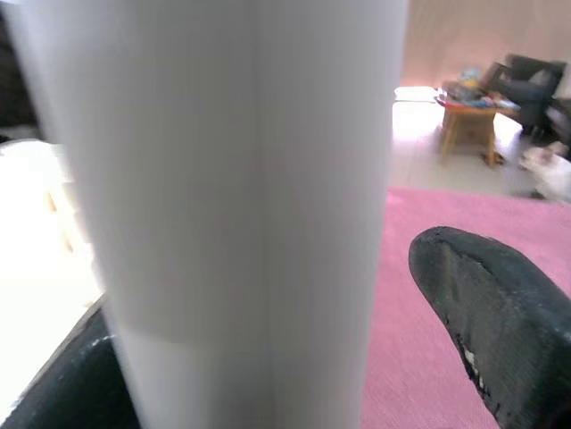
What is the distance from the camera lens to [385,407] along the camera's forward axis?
8.23 inches

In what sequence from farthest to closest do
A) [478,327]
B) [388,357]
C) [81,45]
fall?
[388,357]
[478,327]
[81,45]

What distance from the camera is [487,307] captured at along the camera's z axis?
0.068m

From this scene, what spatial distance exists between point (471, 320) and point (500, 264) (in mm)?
13

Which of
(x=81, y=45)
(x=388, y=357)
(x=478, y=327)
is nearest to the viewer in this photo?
(x=81, y=45)

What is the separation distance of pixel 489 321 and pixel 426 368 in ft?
0.636

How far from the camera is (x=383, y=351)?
246mm

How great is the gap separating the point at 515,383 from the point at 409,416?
0.554ft

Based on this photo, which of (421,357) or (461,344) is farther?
(421,357)

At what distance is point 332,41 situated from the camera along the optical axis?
5.0cm

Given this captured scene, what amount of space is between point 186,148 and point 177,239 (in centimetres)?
1.4

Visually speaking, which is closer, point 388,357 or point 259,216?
point 259,216

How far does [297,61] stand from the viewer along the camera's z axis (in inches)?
1.88

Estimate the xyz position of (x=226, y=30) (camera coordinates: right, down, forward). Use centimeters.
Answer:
(-0.8, -2.2, 4.4)

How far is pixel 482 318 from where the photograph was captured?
7.0cm

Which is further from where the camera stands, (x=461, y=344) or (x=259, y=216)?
(x=461, y=344)

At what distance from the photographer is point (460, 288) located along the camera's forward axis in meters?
0.077

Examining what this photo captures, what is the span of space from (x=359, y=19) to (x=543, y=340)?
0.190 ft

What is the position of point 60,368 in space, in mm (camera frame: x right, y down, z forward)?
(-35, 25, 55)

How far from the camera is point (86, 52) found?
0.153 ft

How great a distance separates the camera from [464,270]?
0.076 meters

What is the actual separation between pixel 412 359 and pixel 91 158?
24.5 centimetres

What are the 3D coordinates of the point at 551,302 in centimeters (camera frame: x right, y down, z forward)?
(4.5, 1.6, 6.2)
